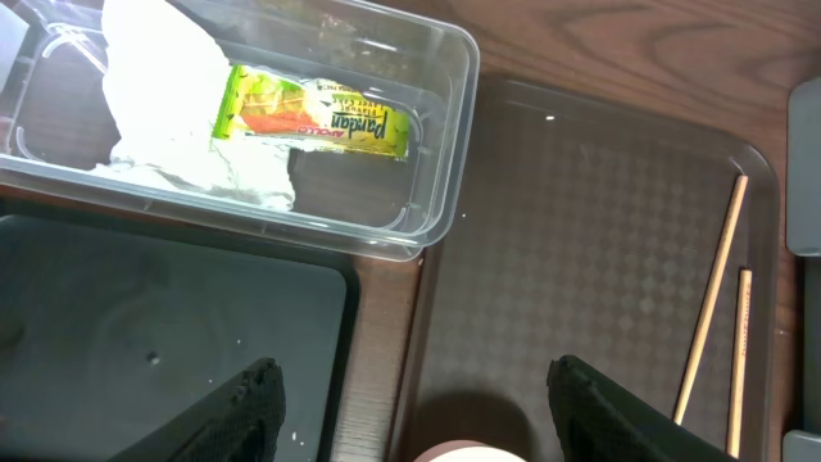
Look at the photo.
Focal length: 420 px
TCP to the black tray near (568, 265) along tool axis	0.23 m.
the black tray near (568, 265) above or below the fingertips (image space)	Above.
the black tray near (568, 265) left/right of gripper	Right.
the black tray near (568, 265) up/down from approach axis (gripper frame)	Down 0.10 m.
